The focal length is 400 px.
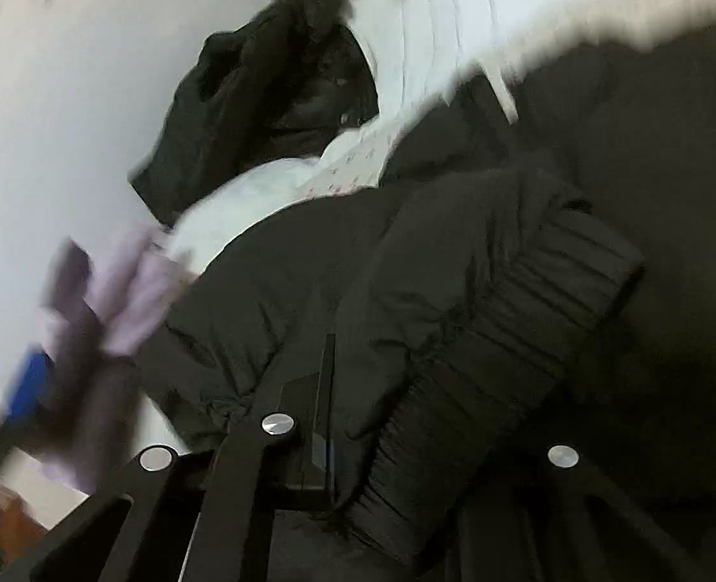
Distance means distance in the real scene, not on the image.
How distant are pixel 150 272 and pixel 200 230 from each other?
0.128 metres

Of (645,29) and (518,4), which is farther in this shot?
(518,4)

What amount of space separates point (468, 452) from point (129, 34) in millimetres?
1056

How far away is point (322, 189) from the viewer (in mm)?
504

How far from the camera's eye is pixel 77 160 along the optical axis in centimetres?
62.2

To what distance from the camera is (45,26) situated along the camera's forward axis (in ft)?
1.777

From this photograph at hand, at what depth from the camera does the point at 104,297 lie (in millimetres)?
374

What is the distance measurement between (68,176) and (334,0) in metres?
0.615

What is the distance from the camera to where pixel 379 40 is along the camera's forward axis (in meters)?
0.536

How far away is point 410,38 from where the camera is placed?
503 millimetres

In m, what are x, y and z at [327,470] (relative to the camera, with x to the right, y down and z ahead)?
(-0.006, 0.038, 0.077)

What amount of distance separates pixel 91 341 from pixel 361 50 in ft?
1.841

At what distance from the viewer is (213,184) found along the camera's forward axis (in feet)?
1.954

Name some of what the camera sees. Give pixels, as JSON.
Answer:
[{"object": "black jacket", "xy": [704, 214]}]

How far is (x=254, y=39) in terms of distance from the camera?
453mm

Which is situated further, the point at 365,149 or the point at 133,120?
the point at 133,120

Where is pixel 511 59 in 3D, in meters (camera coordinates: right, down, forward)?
(0.165, -0.239, 0.340)

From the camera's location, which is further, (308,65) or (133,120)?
(133,120)
